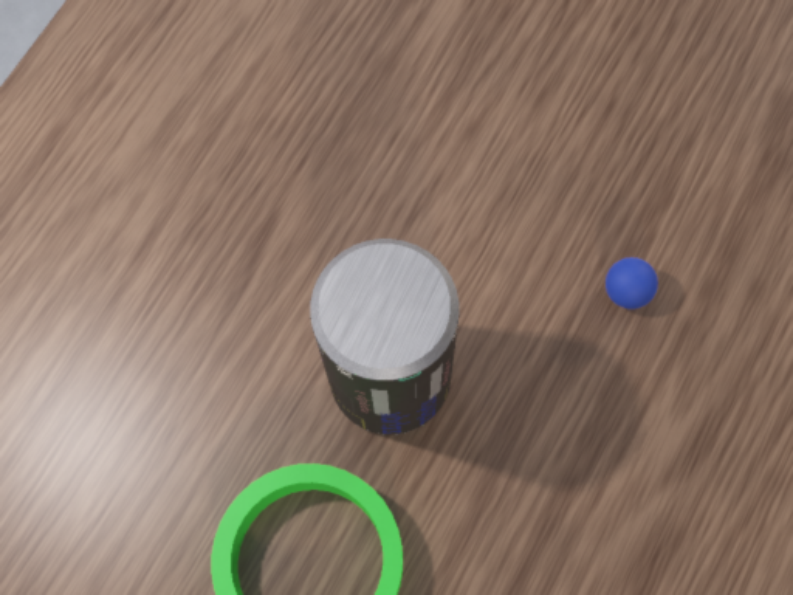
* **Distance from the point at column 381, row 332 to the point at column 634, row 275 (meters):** 0.173 metres
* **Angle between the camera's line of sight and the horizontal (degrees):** 71°
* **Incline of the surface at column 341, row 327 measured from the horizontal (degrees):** 0°
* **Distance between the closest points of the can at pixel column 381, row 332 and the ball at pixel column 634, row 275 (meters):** 0.094 metres
